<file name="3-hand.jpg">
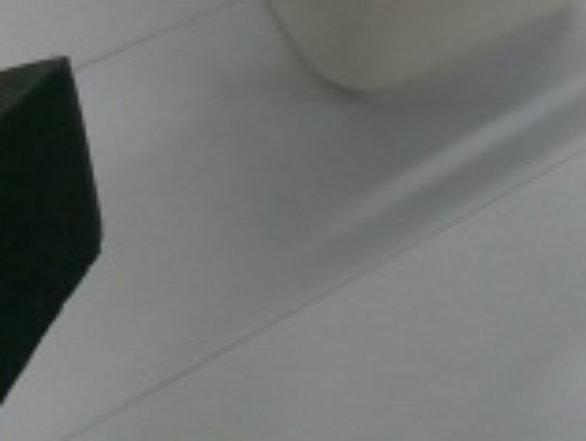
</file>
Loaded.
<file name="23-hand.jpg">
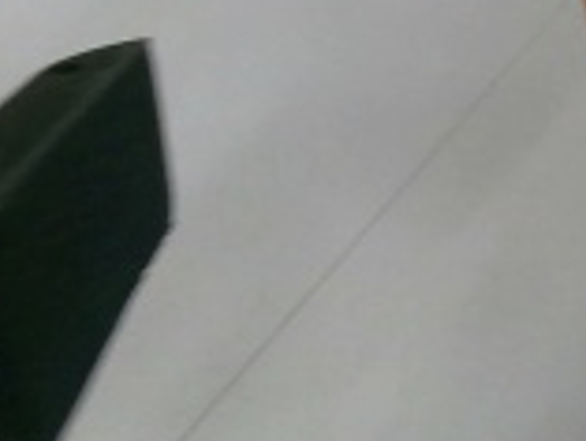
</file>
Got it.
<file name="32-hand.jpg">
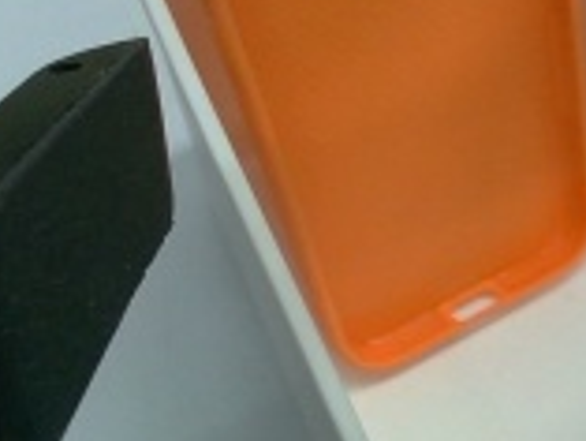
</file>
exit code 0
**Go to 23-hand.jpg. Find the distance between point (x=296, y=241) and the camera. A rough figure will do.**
It's about 27 cm away.

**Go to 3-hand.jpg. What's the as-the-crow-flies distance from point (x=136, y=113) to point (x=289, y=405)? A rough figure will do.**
It comes to 9 cm.

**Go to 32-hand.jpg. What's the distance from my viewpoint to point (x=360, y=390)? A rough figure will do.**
Around 20 cm.

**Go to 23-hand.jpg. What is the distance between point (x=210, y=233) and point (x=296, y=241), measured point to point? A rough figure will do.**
About 3 cm apart.

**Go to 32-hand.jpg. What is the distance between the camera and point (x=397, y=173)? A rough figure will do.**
18 cm or so.

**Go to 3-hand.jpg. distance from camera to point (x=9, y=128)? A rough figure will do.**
Looks like 8 cm.

